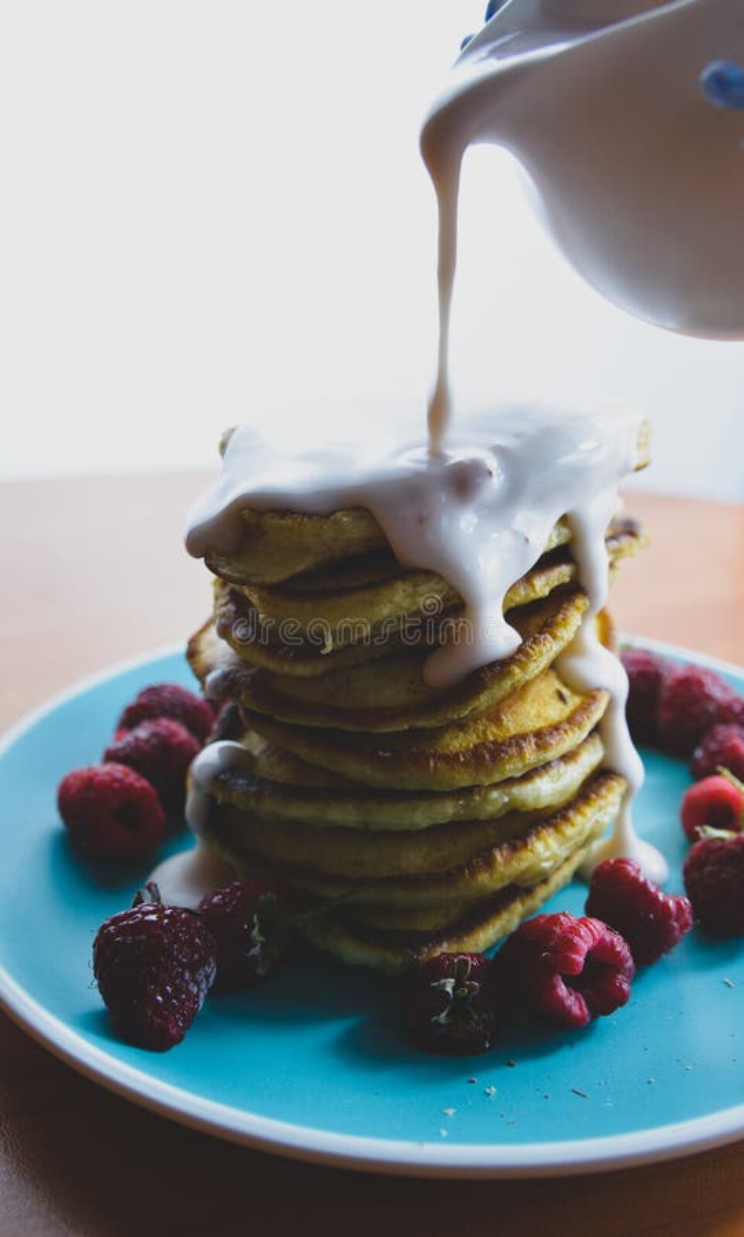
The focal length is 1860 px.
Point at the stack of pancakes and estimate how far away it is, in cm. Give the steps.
Position in the image: (399, 744)
Edge pixels: (242, 513), (527, 913)
Apparent size = sqrt((527 - 242)^2 + (913 - 513)^2) = 491 px
Actual size: about 9.5 cm
Distance = focal length * actual size / apparent size = 1860 * 9.5 / 491 = 36.0 cm
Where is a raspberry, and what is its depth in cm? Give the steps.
Position in the image: (154, 972)
Edge pixels: (150, 1048), (157, 903)
Apparent size = sqrt((157 - 150)^2 + (1048 - 903)^2) = 145 px
Actual size: about 2.6 cm
Distance = focal length * actual size / apparent size = 1860 * 2.6 / 145 = 33.4 cm
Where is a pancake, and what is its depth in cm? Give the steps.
Position in the image: (321, 538)
Edge pixels: (205, 558), (647, 459)
Apparent size = sqrt((647 - 205)^2 + (558 - 459)^2) = 453 px
Actual size: about 8.5 cm
Distance = focal length * actual size / apparent size = 1860 * 8.5 / 453 = 34.9 cm
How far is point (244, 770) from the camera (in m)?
0.374
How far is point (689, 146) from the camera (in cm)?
30.6
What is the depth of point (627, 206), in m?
0.317
